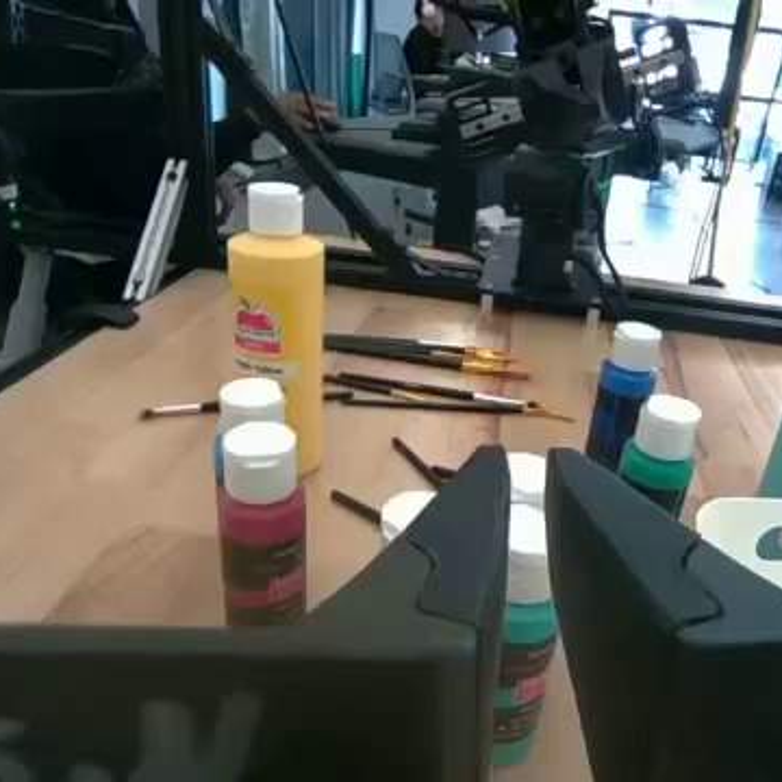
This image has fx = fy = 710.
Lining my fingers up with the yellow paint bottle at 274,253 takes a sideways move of 109 millimetres to the left.
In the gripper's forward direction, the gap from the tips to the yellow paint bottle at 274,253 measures 257 millimetres.
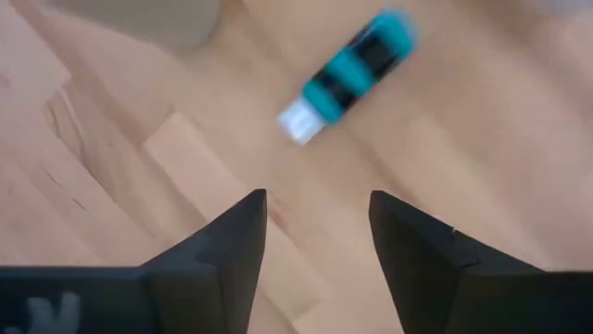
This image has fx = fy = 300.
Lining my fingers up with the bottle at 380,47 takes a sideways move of 42 millimetres to the right.
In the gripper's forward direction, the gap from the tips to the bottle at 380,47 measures 104 millimetres.
